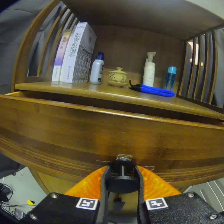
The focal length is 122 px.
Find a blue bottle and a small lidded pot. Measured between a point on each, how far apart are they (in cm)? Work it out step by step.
Blue bottle: pixel (170, 78), depth: about 43.2 cm
Small lidded pot: pixel (118, 76), depth: about 40.3 cm
Gap in the image plane: about 20.8 cm
Depth gap = 43.2 - 40.3 = 2.9 cm
Straight-line distance = sqrt(gap in the image plane^2 + depth gap^2) = sqrt(20.8^2 + 2.9^2) = 21.0 cm
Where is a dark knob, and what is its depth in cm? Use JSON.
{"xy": [121, 182], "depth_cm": 11.0}
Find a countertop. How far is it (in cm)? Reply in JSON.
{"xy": [118, 95], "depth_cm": 22.0}
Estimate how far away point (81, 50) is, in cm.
30.9
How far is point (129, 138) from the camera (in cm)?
13.5
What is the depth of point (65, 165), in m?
0.15
